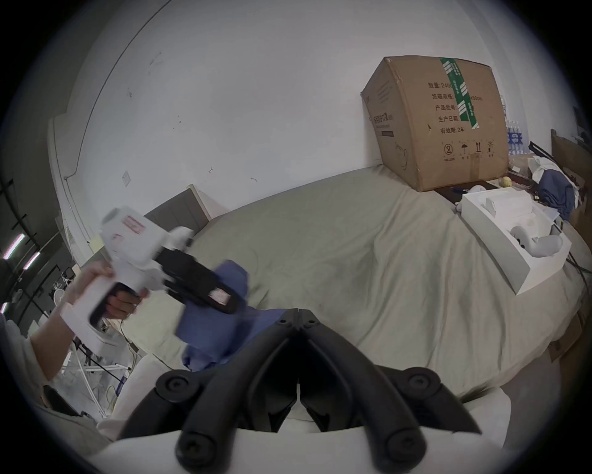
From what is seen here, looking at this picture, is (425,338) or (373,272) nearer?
(425,338)

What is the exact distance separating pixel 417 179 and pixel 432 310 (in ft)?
1.686

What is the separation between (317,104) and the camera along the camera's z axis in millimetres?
920

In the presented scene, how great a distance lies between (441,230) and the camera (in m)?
0.331

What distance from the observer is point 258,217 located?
0.934 meters

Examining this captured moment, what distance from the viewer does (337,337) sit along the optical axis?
7.3 cm

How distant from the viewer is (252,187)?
132.4 cm

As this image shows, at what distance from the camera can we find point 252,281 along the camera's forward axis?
1.465 feet

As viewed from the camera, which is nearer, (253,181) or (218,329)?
(218,329)

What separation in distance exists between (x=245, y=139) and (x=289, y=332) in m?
1.344

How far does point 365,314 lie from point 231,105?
143.5 centimetres

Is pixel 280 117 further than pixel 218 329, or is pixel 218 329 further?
pixel 280 117

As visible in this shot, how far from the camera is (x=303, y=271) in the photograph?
1.348 feet

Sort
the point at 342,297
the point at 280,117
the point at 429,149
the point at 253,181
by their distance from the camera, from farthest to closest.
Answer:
the point at 253,181 > the point at 280,117 > the point at 429,149 > the point at 342,297

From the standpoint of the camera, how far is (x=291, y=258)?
18.73 inches

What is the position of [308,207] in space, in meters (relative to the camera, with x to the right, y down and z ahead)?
(0.057, -0.130, 0.763)

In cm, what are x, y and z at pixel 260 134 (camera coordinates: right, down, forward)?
(-24.9, -72.7, 109.1)

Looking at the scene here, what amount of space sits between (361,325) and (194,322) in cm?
24.3

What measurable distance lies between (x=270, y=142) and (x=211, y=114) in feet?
1.811

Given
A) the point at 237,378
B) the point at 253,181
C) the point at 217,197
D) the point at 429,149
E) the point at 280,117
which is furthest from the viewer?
the point at 217,197

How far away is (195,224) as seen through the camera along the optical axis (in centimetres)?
134.5

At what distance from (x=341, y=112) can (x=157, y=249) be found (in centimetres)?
120.0

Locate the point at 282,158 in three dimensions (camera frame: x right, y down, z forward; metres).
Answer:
(-0.094, -0.558, 1.163)
